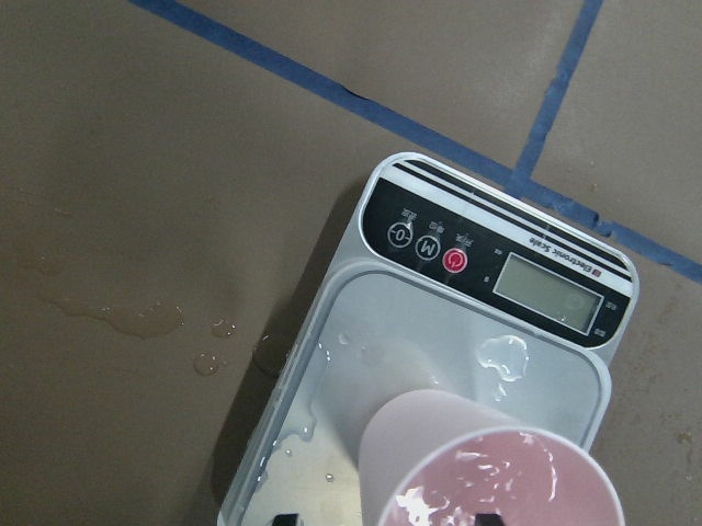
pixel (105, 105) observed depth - 0.235 m
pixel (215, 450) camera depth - 0.248 m
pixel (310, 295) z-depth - 0.252 m
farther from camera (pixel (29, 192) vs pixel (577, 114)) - pixel (577, 114)
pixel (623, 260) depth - 0.252 m
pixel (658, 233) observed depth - 0.278 m
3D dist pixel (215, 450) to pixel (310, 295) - 0.089 m
